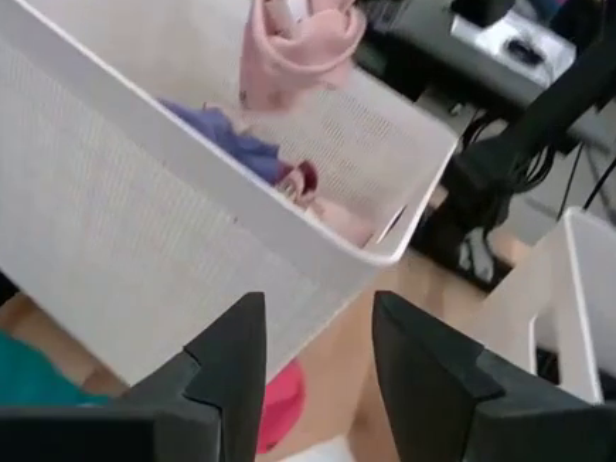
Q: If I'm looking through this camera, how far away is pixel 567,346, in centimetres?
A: 30.8 centimetres.
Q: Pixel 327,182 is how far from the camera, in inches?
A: 19.8 inches.
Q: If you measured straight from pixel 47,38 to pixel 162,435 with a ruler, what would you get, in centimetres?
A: 24.3 centimetres.
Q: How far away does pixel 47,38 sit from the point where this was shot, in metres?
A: 0.219 metres.
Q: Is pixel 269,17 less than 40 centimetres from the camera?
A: Yes.
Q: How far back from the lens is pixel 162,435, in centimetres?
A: 3.8 centimetres.
